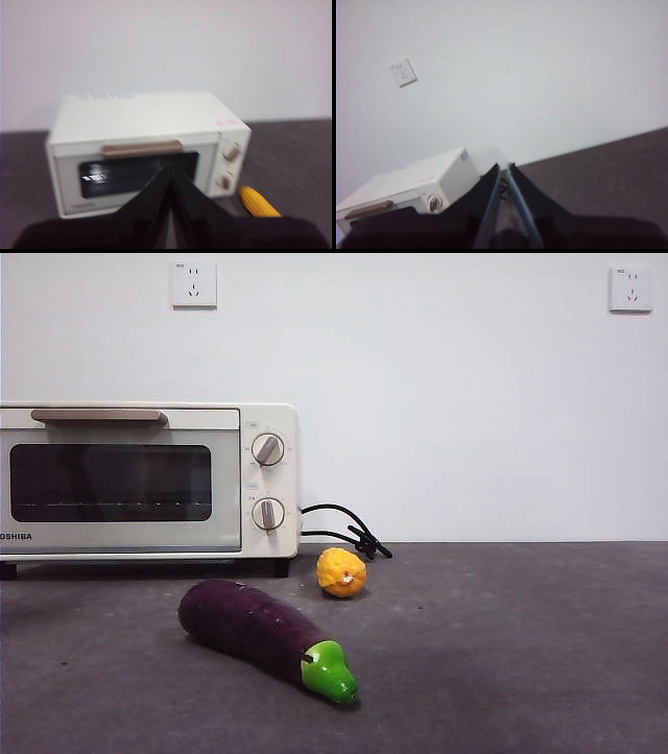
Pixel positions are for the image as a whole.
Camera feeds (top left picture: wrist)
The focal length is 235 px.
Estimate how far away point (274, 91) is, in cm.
90.5
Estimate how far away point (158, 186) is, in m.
0.102
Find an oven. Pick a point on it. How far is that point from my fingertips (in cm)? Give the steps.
Where the fingertips would meet: pixel (171, 181), depth ≈ 12.3 cm
Oven: pixel (140, 134), depth ≈ 39.9 cm
Forward = object depth - fingertip depth = 39.9 - 12.3 = 27.6 cm
Right of the fingertips ≈ -5.1 cm
Down from the fingertips ≈ -1.2 cm
Straight-line distance = sqrt(forward^2 + right^2 + down^2) = sqrt(27.6^2 + (-5.1)^2 + (-1.2)^2) = 28.1 cm
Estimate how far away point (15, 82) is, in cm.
69.3
